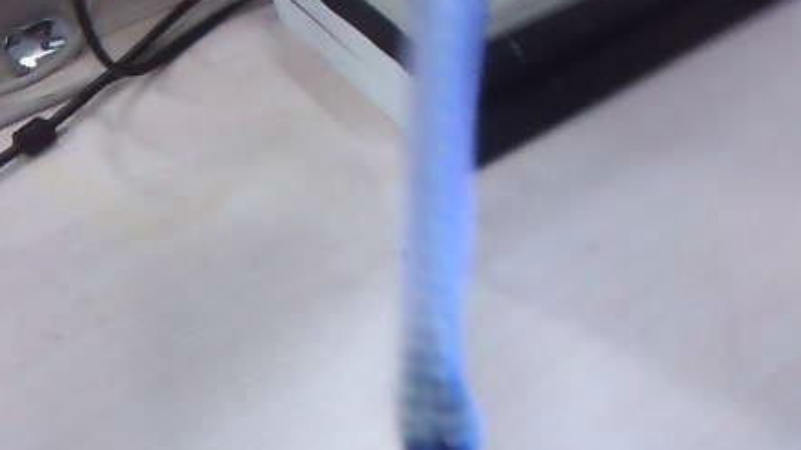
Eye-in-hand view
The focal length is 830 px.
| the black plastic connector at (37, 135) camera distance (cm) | 49.7 |
